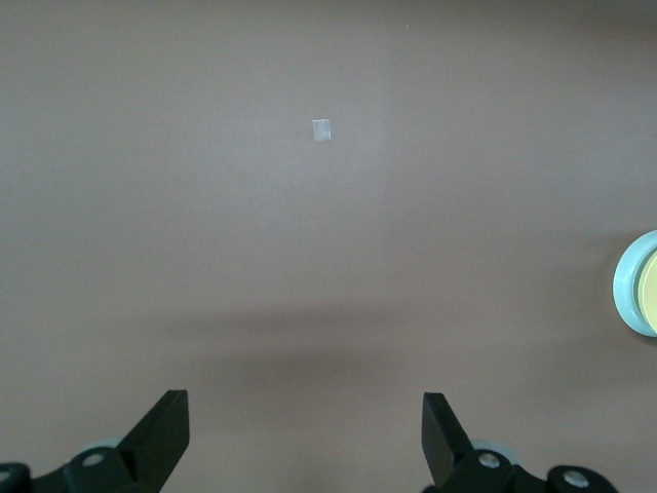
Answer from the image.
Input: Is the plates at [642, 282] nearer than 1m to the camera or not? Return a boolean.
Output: true
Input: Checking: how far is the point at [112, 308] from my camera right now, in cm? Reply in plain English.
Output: The point at [112, 308] lies at roughly 57.0cm from the camera.
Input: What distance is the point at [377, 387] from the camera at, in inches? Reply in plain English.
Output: The point at [377, 387] sits 24.4in from the camera.
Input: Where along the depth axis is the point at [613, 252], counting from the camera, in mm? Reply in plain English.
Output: The camera sees the point at [613, 252] at a depth of 639mm.
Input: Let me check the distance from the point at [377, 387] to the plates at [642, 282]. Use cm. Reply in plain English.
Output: The estimated distance from the plates at [642, 282] to the point at [377, 387] is 43.8cm.
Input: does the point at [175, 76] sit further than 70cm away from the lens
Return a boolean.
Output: false
